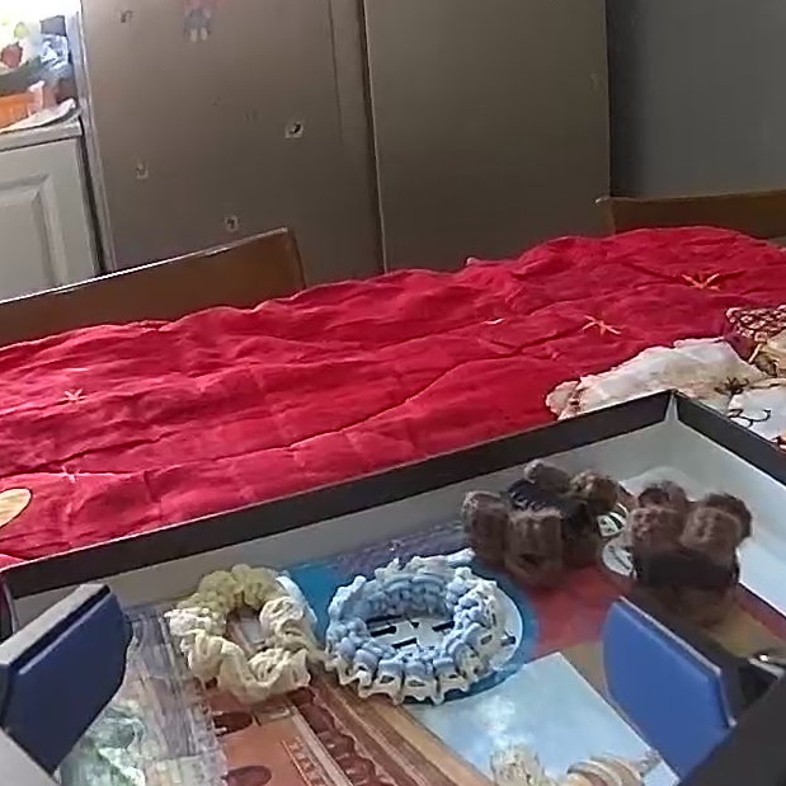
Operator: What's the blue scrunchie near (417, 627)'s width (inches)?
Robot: Somewhere near 2.4 in.
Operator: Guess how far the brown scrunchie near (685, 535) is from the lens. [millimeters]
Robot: It's about 310 mm away.
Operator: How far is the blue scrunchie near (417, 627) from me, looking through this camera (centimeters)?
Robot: Estimated at 34.5 cm.
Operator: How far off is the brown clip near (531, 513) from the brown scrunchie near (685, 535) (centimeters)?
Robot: Just about 6.5 cm.
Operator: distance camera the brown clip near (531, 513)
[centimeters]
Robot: Estimated at 35.5 cm.
